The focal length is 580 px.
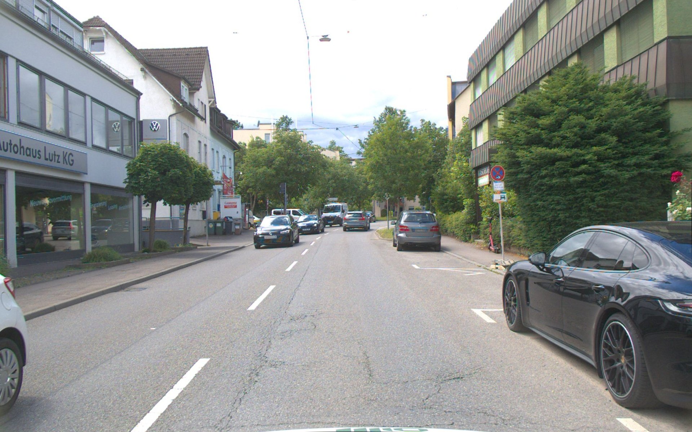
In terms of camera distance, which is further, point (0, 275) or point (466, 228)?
point (466, 228)

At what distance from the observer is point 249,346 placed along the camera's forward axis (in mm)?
6608

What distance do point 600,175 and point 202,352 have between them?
38.6 ft

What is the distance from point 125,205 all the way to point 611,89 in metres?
21.9

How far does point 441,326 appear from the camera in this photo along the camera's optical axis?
7.60 meters

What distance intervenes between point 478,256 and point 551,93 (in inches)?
224

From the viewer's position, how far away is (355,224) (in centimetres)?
4341

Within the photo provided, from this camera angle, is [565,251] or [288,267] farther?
[288,267]

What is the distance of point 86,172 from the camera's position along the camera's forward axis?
2207cm

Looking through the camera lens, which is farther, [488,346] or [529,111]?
[529,111]

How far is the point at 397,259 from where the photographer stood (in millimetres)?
18146

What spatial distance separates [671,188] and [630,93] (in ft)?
8.62

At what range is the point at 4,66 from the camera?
17.4m

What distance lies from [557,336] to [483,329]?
121cm

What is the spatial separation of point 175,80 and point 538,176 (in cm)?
2777

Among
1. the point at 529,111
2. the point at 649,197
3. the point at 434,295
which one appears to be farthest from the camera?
the point at 529,111

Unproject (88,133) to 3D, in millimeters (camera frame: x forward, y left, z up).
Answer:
(22857, 10331, 2963)

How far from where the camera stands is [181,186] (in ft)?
73.7

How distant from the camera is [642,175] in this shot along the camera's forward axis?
14509 millimetres

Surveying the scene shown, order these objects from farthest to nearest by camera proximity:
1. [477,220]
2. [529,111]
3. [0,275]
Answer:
[477,220]
[529,111]
[0,275]

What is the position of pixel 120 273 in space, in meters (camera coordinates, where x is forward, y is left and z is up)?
(15.00, 5.97, -1.50)

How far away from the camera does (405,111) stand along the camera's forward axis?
3518cm

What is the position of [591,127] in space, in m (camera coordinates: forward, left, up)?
(14.56, -6.02, 2.03)
